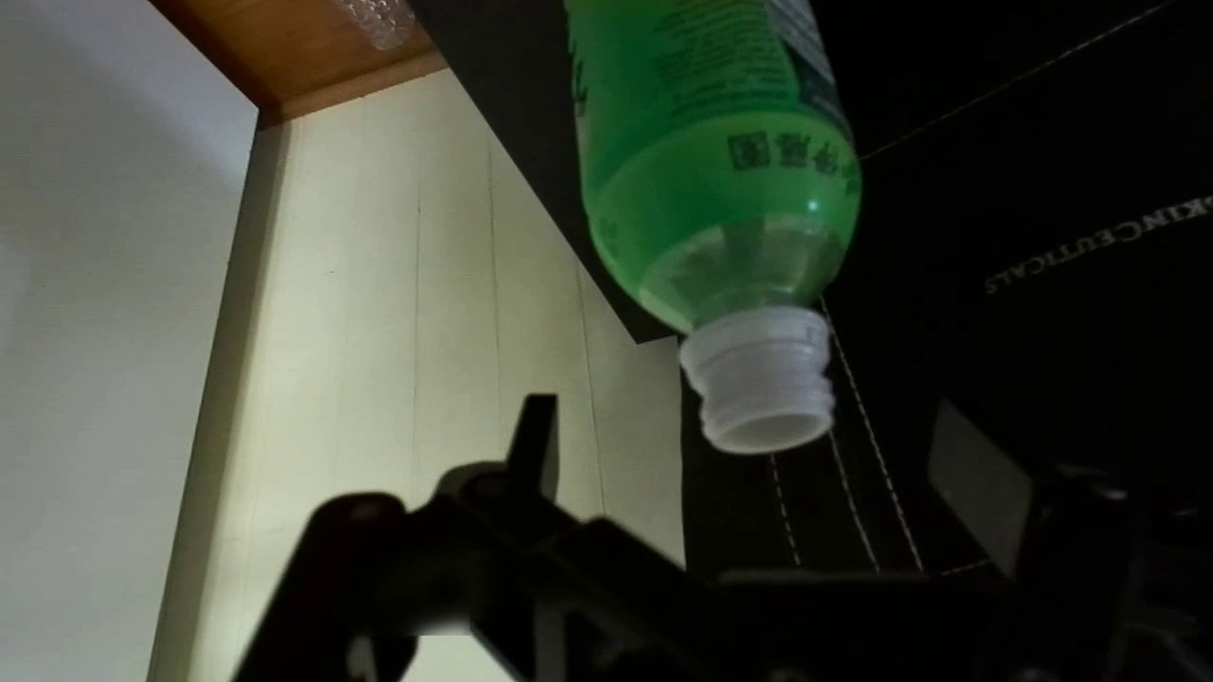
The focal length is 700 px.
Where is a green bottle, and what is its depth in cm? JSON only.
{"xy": [720, 162], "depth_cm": 13.7}
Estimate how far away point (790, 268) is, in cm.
14.2
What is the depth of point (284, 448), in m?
0.637
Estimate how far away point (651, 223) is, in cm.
14.4
